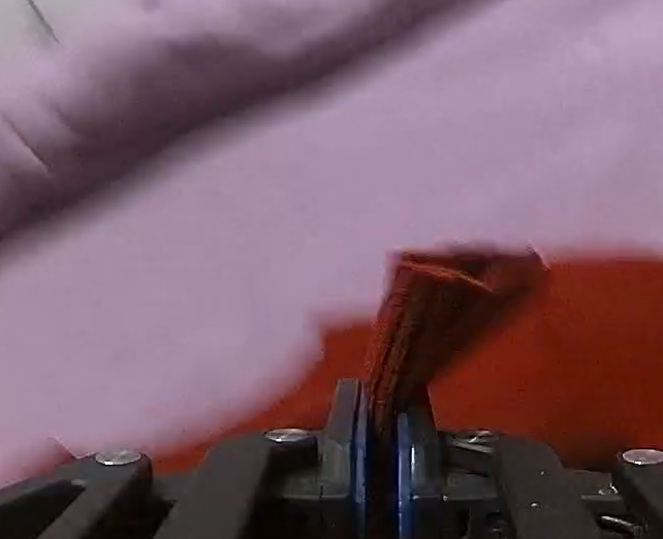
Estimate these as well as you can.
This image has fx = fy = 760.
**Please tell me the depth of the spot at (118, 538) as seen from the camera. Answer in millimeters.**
The depth is 78 millimeters.

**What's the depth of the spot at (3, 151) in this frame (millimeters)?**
It's about 758 millimeters away.

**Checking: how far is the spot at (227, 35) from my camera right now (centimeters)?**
Roughly 69 centimeters from the viewpoint.

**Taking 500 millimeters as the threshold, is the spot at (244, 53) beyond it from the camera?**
yes

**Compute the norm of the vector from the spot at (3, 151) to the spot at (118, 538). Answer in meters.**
Somewhere around 0.77 meters.

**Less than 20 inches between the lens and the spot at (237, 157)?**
no

